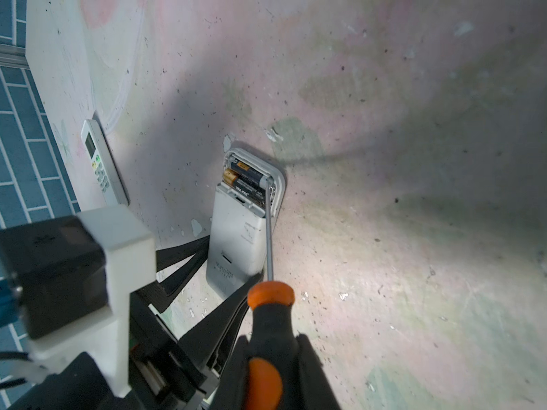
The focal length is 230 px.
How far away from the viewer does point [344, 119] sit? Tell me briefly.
The depth of point [344, 119] is 12.9 cm.
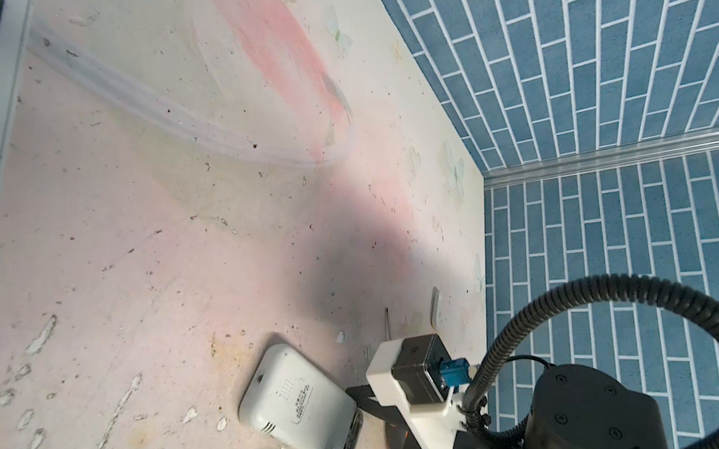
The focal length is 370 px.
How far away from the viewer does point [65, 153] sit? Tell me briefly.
The depth of point [65, 153] is 19.2 cm.
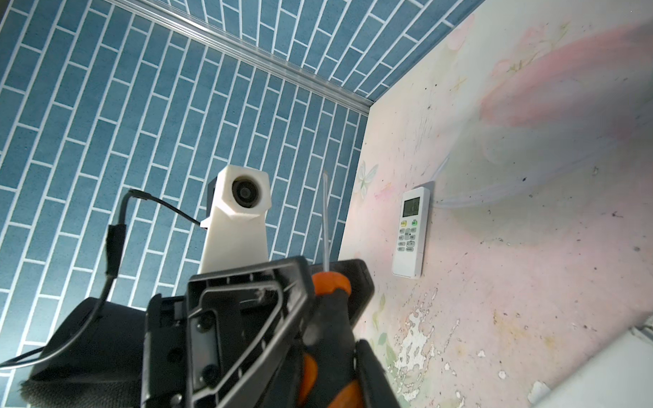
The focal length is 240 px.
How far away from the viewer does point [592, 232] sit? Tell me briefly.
The depth of point [592, 232] is 18.8 cm.
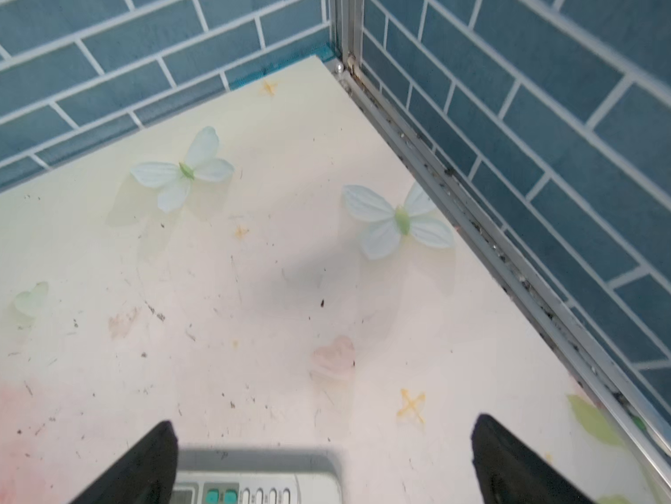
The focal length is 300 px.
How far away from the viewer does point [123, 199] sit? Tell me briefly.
The depth of point [123, 199] is 31.9 cm.
